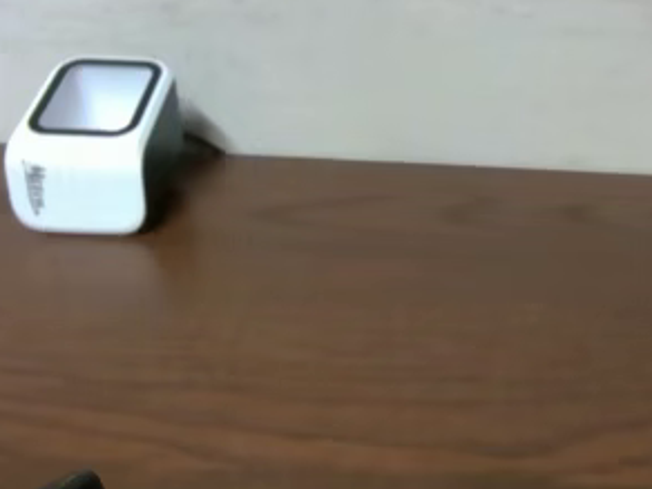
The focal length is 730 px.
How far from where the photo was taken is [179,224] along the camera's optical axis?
0.535 m

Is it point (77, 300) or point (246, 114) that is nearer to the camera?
point (77, 300)

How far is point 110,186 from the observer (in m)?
0.503

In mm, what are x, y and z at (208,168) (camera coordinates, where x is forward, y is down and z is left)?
(618, -61, 90)

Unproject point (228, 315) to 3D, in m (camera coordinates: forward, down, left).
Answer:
(0.429, 0.041, 0.053)

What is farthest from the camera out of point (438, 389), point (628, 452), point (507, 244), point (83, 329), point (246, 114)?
point (246, 114)

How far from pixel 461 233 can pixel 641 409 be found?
0.659 feet

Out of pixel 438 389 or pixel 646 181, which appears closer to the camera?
pixel 438 389

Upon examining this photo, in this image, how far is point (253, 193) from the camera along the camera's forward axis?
57.6 centimetres

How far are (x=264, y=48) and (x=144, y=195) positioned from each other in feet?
0.549

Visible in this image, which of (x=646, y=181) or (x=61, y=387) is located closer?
(x=61, y=387)

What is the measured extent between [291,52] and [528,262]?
262mm

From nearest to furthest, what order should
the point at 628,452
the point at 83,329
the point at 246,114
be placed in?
the point at 628,452 < the point at 83,329 < the point at 246,114

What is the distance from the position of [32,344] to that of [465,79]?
0.362m

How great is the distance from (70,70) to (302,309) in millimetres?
265

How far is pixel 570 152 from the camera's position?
59.0 cm

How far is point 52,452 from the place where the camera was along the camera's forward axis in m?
0.343

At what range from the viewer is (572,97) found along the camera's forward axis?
1.864 ft

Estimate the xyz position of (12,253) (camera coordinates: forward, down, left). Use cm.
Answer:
(50.8, 0.7, 19.5)

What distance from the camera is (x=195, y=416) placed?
35.6cm

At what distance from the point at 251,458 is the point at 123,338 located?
0.406 ft

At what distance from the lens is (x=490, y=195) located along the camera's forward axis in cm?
55.8

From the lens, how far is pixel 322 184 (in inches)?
23.02
